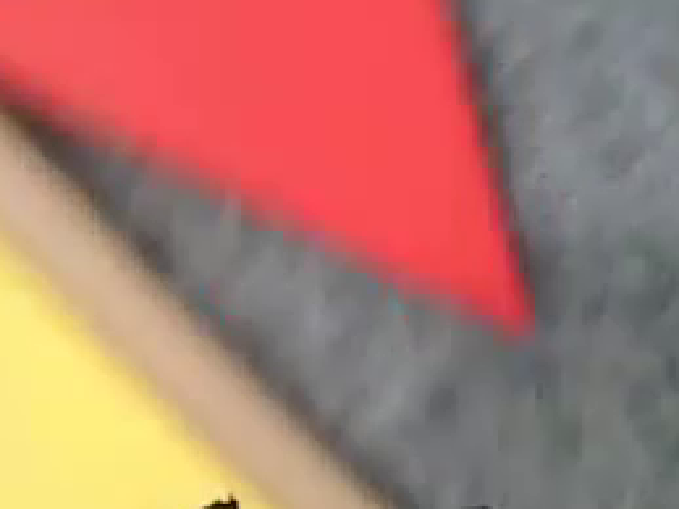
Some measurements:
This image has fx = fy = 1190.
point x=580, y=268 depth (from camera)	0.18 m
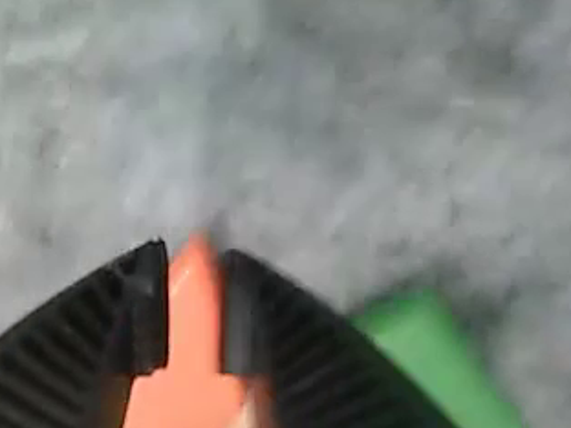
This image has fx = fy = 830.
point x=72, y=313 depth (from camera)	0.11 m
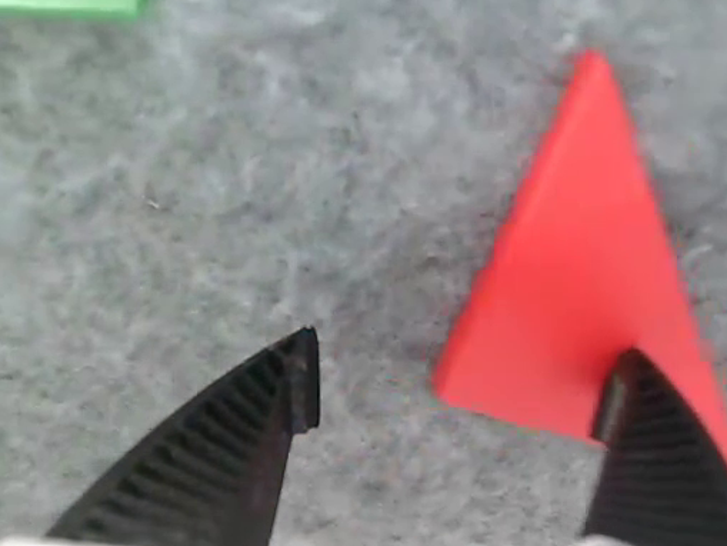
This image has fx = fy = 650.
point x=144, y=66 depth (from camera)	0.10 m
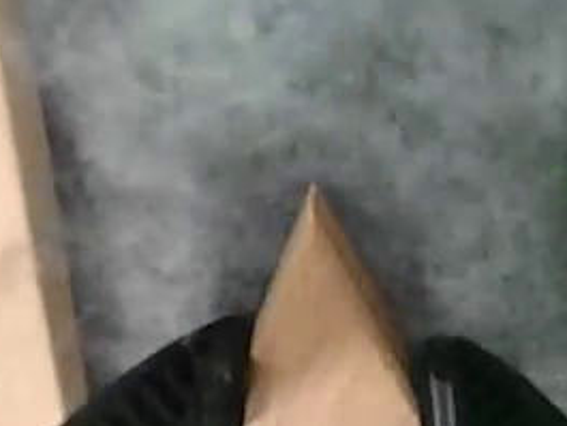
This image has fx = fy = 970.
point x=360, y=341 depth (from camera)	0.11 m
